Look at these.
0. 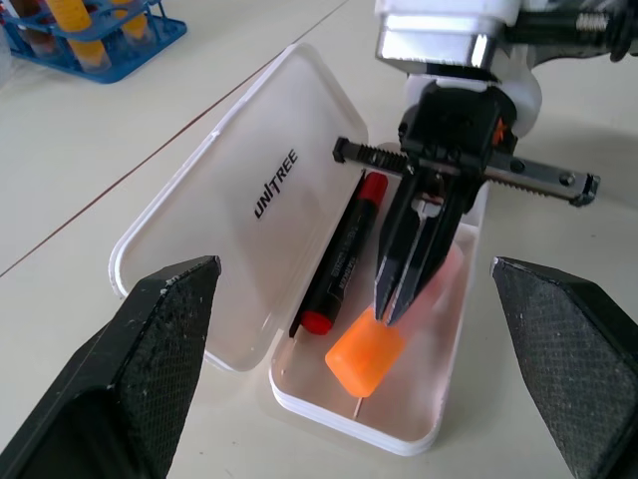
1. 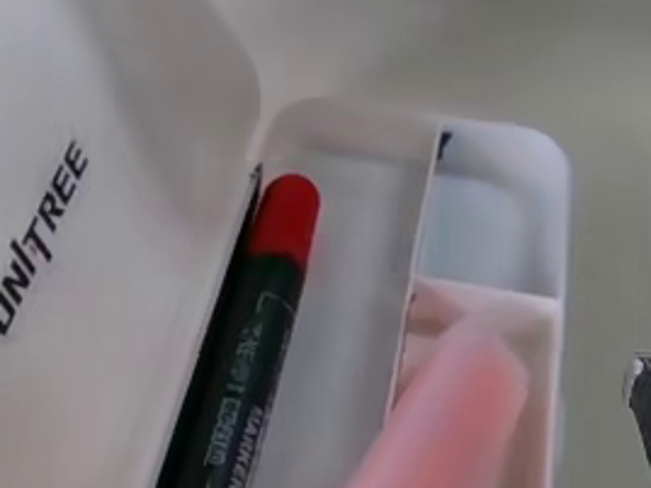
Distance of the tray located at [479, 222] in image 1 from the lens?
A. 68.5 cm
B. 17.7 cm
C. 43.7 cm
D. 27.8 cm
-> D.
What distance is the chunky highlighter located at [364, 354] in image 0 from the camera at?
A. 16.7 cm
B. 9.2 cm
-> A.
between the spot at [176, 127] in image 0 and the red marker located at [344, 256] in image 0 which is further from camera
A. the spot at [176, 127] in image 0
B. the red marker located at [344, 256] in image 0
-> A.
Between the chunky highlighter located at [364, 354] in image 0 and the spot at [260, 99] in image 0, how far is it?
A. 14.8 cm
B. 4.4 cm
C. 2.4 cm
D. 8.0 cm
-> A.
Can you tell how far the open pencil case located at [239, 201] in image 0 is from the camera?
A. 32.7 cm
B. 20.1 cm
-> B.
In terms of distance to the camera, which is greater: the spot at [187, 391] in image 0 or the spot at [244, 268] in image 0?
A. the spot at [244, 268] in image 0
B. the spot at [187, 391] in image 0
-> A.
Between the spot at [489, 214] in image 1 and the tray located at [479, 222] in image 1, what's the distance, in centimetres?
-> 0.4 cm.
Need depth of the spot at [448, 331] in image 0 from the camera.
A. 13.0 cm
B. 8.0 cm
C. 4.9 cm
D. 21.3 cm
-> D.
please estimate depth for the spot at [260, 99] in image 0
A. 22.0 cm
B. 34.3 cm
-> A.
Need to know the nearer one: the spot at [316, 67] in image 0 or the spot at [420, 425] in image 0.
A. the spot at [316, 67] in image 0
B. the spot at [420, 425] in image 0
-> B.
